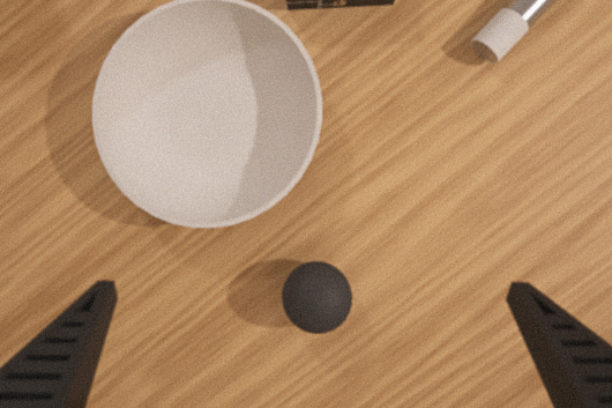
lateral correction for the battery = 14.1 cm right
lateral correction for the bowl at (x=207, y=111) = 5.3 cm left
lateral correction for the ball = 1.6 cm right
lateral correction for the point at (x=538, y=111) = 15.8 cm right
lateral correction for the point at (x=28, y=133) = 18.0 cm left
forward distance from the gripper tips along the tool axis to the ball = 11.2 cm
